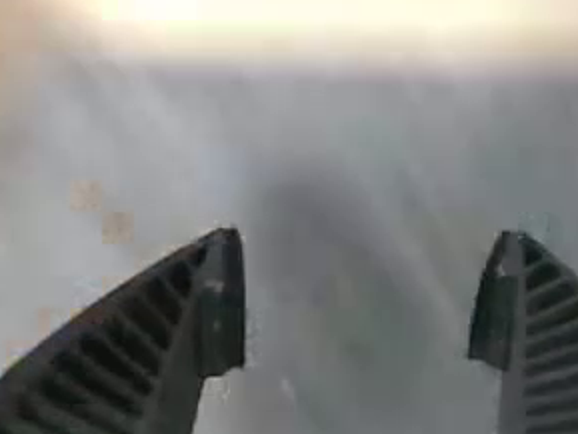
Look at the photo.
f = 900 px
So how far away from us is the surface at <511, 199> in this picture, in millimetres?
I'd say 168 mm.

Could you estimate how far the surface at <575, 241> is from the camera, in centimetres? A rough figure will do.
About 17 cm.

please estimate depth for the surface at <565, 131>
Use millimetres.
Looks like 170 mm.

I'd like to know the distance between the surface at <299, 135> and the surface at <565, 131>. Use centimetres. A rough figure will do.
Roughly 5 cm in a straight line.

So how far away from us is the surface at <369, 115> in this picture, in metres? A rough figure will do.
Looks like 0.17 m.

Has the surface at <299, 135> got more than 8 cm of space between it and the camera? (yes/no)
Yes.

